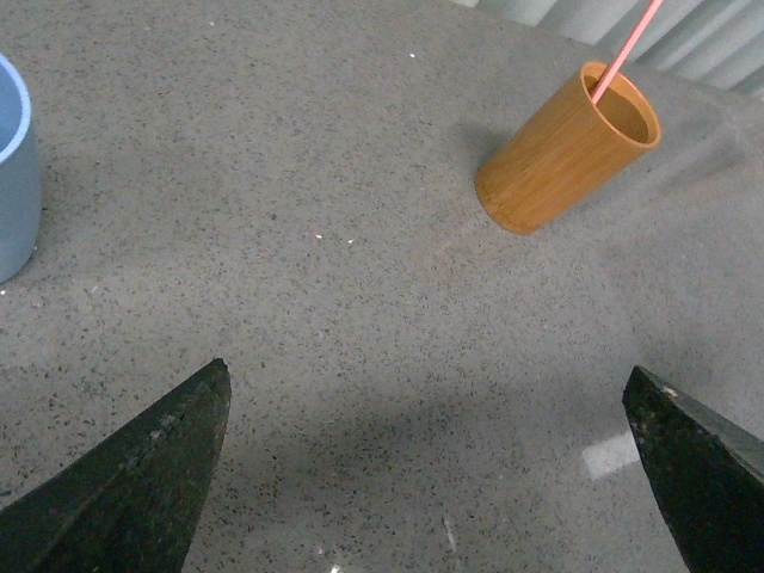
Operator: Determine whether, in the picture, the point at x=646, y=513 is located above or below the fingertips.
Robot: below
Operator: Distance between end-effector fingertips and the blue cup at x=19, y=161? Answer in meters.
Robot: 0.175 meters
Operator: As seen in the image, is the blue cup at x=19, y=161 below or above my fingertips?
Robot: above
